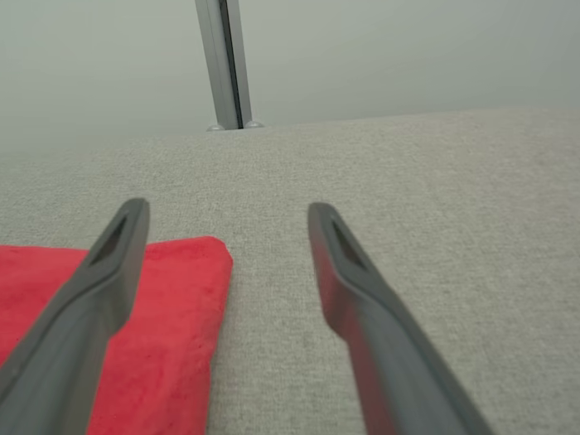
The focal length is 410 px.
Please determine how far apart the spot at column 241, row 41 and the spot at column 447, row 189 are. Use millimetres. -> Roughly 461 mm
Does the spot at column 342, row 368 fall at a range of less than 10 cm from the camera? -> Nope
